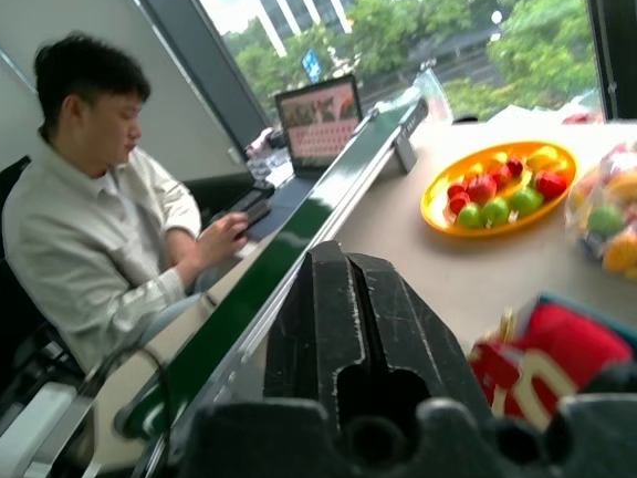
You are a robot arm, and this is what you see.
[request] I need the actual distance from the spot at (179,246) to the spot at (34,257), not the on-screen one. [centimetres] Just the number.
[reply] 28.5
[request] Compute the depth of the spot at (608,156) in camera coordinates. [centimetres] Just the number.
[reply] 43.7
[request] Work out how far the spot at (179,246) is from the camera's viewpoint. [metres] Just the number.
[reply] 0.991
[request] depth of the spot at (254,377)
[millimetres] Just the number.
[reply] 475
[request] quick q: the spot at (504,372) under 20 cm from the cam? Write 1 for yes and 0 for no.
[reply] 0
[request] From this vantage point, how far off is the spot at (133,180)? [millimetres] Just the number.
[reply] 963
